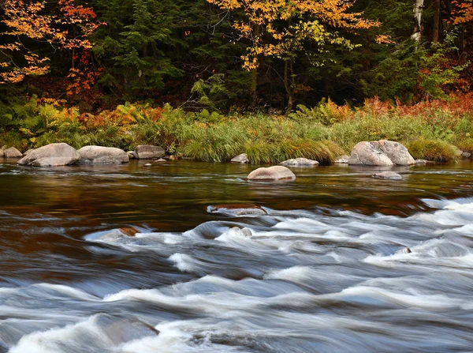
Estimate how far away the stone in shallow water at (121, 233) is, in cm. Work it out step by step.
Opposite edges: (101, 236), (138, 232)
Real size ≈ 35.7 cm
Size in the image = √((138 − 101)² + (236 − 232)²) = 37 px
Focal length ≈ 590 px
Distance from the camera = focal length × real size / size in the image = 590 × 35.7 / 37 = 569.3 cm
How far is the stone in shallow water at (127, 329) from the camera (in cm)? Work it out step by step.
Opposite edges: (99, 327), (159, 332)
Real size ≈ 34.9 cm
Size in the image = √((159 − 99)² + (332 − 327)²) = 60 px
Distance from the camera = focal length × real size / size in the image = 590 × 34.9 / 60 = 343.2 cm
